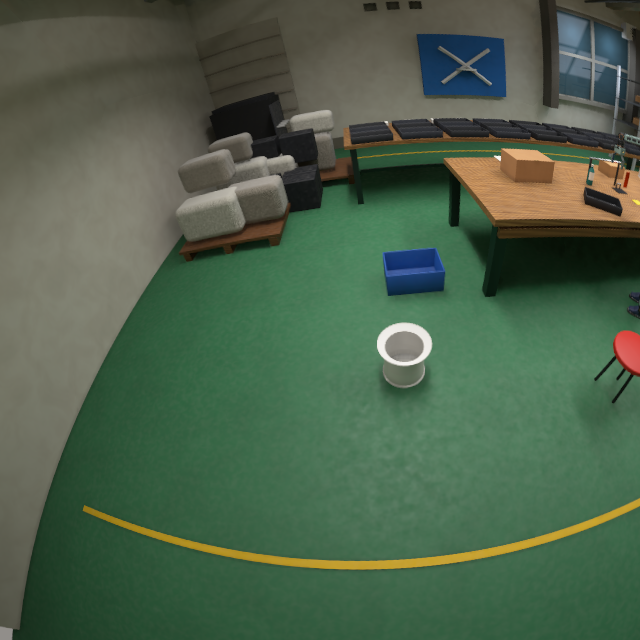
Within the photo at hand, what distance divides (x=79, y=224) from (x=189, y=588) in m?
3.352

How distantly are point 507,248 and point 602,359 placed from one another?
1537 mm

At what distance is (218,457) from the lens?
6.265 ft

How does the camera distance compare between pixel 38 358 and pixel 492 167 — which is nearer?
pixel 38 358

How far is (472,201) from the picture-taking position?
11.924 feet

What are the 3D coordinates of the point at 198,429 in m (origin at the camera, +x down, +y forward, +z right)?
(0.794, 2.089, -0.881)

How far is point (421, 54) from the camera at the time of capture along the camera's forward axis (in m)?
4.495

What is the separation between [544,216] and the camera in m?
1.821

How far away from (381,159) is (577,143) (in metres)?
3.454

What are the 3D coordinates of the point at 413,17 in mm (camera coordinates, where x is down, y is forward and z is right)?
(-5920, 3980, 1830)

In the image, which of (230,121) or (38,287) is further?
(230,121)

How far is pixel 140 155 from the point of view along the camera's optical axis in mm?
3442

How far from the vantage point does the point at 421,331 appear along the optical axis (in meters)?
1.984

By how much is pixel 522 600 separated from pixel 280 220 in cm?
418.2

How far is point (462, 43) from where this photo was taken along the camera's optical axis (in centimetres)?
415.0

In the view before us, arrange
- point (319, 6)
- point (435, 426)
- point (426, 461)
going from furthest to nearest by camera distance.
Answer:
1. point (319, 6)
2. point (435, 426)
3. point (426, 461)

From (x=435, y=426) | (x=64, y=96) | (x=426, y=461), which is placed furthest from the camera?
(x=64, y=96)

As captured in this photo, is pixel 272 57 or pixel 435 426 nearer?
pixel 435 426

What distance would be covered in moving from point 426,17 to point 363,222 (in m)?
5.033

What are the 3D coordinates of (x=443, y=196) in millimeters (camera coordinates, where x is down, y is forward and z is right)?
(-1669, 3835, 1669)

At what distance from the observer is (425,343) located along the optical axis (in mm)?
1925

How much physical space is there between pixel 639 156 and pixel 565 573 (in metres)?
5.506

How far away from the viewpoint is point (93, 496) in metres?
1.753
